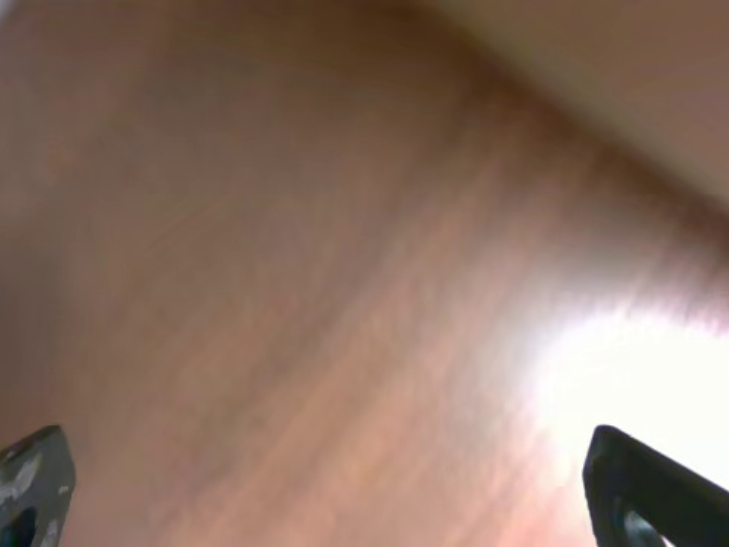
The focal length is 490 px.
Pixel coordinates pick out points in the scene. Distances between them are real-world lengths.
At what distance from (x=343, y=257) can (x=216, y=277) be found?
10.9 cm

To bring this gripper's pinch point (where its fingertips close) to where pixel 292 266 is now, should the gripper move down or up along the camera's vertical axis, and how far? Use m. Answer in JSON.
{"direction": "up", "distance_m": 0.040}

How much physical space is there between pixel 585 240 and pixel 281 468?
318mm

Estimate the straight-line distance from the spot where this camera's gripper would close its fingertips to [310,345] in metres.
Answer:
0.32

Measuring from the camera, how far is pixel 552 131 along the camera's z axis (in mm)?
429

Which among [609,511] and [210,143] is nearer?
[609,511]

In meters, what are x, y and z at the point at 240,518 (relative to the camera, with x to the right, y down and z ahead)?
(-0.103, 0.203, 0.401)

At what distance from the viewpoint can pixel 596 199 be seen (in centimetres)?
42.8

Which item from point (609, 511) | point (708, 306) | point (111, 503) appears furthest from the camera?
point (708, 306)

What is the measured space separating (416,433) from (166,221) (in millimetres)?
277

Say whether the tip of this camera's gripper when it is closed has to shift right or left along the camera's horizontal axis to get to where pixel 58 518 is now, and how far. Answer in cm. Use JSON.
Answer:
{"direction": "left", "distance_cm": 4.6}

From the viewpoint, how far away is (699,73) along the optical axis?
1.138 feet

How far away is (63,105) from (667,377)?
565 millimetres

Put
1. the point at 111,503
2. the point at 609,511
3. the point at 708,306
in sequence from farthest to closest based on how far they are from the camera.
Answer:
the point at 708,306 → the point at 111,503 → the point at 609,511

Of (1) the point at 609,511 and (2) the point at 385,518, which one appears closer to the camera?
(1) the point at 609,511

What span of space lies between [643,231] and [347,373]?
0.28 metres

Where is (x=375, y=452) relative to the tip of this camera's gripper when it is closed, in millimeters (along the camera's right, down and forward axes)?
(15, 113, 314)

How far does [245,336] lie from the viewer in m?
0.41

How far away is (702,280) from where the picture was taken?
0.43 meters

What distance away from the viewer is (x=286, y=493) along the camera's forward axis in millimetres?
404

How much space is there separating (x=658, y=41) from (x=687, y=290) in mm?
203

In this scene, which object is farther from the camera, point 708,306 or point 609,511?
point 708,306

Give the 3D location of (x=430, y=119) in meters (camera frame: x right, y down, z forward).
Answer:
(0.056, -0.132, 0.426)

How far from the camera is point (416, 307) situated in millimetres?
417

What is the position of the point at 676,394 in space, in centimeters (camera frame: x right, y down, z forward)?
(25.8, 10.0, 42.2)

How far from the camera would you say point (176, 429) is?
40.3 centimetres

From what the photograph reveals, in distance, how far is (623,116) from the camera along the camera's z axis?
0.42 m
